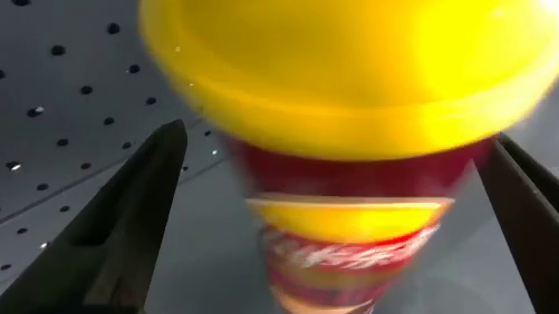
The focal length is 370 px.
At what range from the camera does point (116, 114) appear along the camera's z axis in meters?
0.229

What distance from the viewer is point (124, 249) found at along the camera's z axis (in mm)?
81

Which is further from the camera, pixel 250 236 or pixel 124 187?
pixel 250 236

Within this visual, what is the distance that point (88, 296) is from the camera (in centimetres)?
6.9

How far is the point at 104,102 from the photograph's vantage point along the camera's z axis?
221 millimetres

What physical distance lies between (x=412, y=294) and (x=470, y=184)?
9.8 centimetres

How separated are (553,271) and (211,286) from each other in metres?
0.197

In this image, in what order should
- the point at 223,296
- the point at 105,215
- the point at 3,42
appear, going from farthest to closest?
the point at 223,296 → the point at 3,42 → the point at 105,215

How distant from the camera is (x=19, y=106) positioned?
19.8 cm

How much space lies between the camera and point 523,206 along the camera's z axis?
0.093m

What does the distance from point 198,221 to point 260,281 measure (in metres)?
0.065

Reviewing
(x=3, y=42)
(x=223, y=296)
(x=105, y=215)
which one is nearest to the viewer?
(x=105, y=215)

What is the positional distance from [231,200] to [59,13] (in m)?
0.155

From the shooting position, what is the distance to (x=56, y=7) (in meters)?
0.177

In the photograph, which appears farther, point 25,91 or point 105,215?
point 25,91

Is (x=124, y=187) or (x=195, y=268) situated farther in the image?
(x=195, y=268)

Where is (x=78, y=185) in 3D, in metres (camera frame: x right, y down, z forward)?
(-0.131, 0.019, 0.246)

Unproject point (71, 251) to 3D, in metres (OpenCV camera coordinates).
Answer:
(-0.042, 0.019, 0.077)

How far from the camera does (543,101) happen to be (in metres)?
0.301

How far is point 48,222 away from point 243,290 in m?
0.138

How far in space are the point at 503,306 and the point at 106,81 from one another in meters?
0.269

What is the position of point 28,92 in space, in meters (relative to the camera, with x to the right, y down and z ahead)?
(-0.130, -0.033, 0.196)

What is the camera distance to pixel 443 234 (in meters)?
0.242
